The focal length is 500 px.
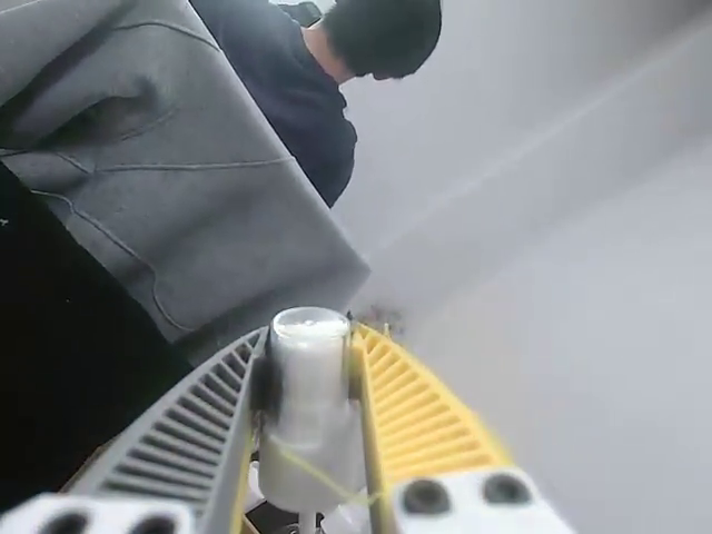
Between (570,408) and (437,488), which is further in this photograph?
(570,408)

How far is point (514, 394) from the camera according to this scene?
1230 mm

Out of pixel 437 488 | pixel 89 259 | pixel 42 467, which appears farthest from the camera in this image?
pixel 89 259

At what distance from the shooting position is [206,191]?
63.4 centimetres

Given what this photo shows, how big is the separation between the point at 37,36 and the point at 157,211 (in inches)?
8.70

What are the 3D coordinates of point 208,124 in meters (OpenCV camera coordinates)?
(-0.163, -0.164, 0.607)

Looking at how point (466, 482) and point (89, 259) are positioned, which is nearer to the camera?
point (466, 482)

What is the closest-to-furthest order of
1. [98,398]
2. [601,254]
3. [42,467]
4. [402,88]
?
[42,467] < [98,398] < [601,254] < [402,88]

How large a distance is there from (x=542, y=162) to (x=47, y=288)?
164.9cm

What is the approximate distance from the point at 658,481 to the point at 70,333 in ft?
3.344

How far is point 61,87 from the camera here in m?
0.566

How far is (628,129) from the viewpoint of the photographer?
64.44 inches

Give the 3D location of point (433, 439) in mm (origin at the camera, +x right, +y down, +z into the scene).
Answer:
(16, 32, 90)

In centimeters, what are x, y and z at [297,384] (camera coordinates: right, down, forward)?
(-1.1, 2.9, 11.8)

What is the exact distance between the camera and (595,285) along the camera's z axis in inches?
51.41

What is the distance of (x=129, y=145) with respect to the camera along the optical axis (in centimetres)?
60.8

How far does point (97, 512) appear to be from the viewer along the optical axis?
69 mm

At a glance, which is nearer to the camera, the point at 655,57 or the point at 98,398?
the point at 98,398

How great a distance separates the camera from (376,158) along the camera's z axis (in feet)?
5.694

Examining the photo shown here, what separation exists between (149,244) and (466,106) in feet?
4.425

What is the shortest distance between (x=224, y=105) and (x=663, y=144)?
1.475 m

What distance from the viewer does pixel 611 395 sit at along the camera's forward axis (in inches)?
42.90
